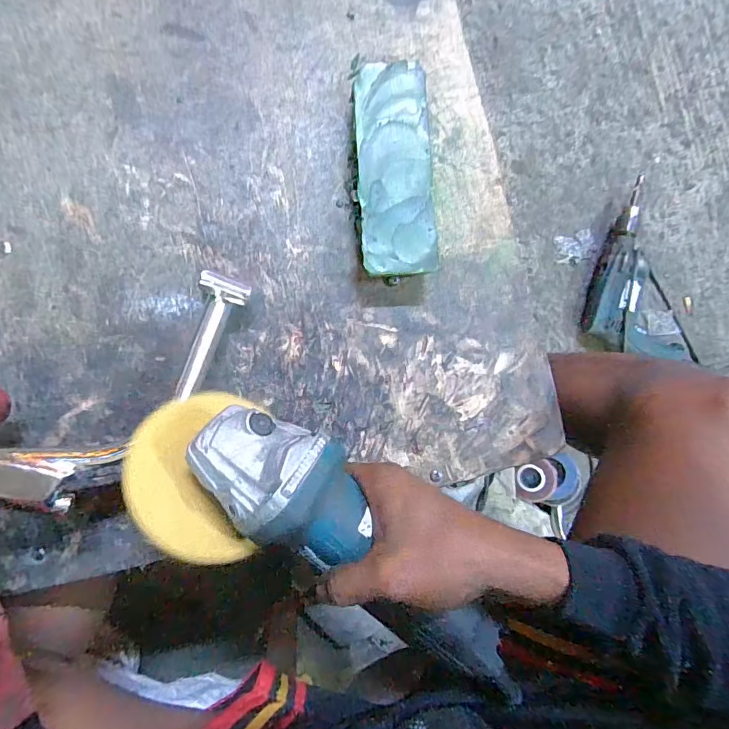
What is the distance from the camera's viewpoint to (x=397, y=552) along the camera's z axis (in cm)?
24.9

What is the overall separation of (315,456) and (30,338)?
0.929ft

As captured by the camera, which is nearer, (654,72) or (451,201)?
(451,201)

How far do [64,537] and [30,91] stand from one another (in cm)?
38.5

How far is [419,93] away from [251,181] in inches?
6.40

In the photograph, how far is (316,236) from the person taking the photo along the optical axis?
382 mm

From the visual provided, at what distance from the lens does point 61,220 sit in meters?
0.366

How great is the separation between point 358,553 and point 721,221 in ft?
3.551

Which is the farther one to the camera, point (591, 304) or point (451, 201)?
point (591, 304)

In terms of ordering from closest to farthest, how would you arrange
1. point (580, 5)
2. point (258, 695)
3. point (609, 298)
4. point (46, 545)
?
point (46, 545)
point (258, 695)
point (609, 298)
point (580, 5)

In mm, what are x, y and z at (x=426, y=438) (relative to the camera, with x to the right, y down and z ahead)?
(57, 68, 390)

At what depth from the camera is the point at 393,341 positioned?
0.387 m

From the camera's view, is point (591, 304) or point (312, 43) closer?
point (312, 43)

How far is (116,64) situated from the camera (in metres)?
0.375

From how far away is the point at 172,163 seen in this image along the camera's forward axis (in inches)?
14.66

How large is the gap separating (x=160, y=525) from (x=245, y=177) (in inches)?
11.38

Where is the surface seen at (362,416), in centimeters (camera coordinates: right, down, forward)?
(-0.2, 4.7, 38.5)

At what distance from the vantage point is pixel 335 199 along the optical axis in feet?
1.257

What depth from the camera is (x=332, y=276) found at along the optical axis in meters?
0.383

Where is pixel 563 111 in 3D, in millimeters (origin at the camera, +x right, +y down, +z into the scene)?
(410, -522, 879)

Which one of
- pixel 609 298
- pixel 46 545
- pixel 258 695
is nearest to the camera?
pixel 46 545

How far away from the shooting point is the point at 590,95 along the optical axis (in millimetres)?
891

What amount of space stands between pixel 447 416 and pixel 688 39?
1111 mm
